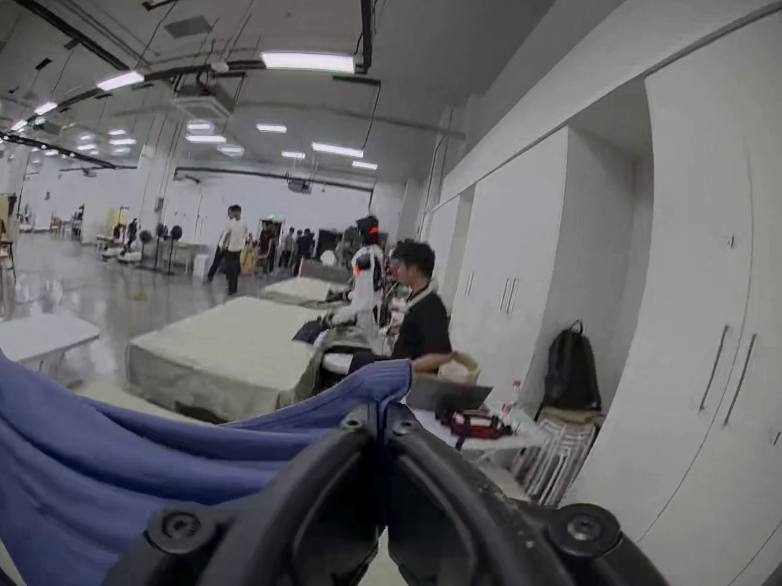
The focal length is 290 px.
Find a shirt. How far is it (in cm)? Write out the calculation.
Position in the image: (425, 335)
Edge pixels: (399, 328), (448, 322)
Size in the image = sqrt((448 - 399)^2 + (328 - 322)^2) = 49 px
Physical size ≈ 28.1 cm
Depth = focal length * physical size / size in the image = 290 * 28.1 / 49 = 166.3 cm
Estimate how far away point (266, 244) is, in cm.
681.7
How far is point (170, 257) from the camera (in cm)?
535.0
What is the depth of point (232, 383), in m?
1.323
